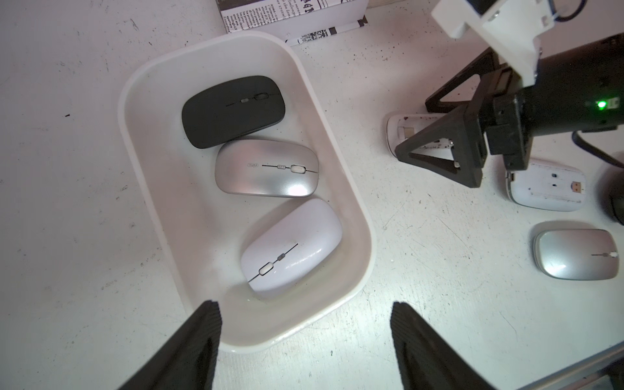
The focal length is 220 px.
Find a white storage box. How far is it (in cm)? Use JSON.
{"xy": [209, 222], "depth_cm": 23.6}
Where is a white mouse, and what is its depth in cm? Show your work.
Pixel: (291, 248)
Edges: (248, 282), (335, 214)
Apparent size = √((335 − 248)² + (282 − 214)²) = 110 px
True size ≈ 11.0 cm
Depth = focal length × true size / apparent size = 220 × 11.0 / 110 = 22.0 cm
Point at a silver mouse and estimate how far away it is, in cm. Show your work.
Pixel: (261, 167)
Edges: (215, 164), (318, 171)
Apparent size = √((318 − 215)² + (171 − 164)²) = 103 px
True size ≈ 11.0 cm
Depth = focal length × true size / apparent size = 220 × 11.0 / 103 = 23.5 cm
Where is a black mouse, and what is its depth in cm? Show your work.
Pixel: (241, 106)
Edges: (183, 126), (280, 92)
Apparent size = √((280 − 183)² + (126 − 92)²) = 103 px
True size ≈ 11.1 cm
Depth = focal length × true size / apparent size = 220 × 11.1 / 103 = 23.7 cm
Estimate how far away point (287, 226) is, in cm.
23.0
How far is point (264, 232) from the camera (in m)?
0.24
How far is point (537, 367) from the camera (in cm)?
25.6
